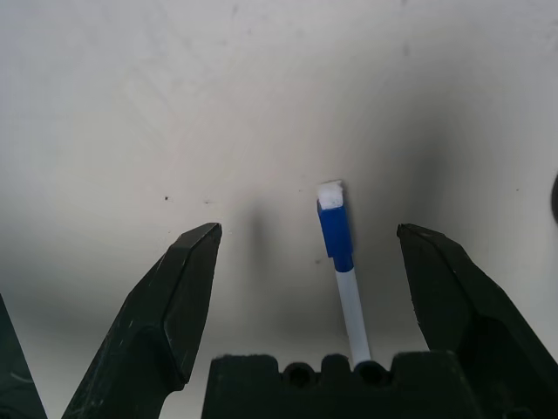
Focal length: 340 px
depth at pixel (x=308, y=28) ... 12.4 cm
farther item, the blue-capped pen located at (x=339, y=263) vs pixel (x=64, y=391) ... Pixel (x=64, y=391)
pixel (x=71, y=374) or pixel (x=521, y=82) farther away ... Pixel (x=71, y=374)
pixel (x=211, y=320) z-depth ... 18.6 cm
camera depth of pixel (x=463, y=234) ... 15.2 cm
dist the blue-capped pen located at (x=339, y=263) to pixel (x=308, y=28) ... 9.9 cm
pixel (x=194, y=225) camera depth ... 16.2 cm
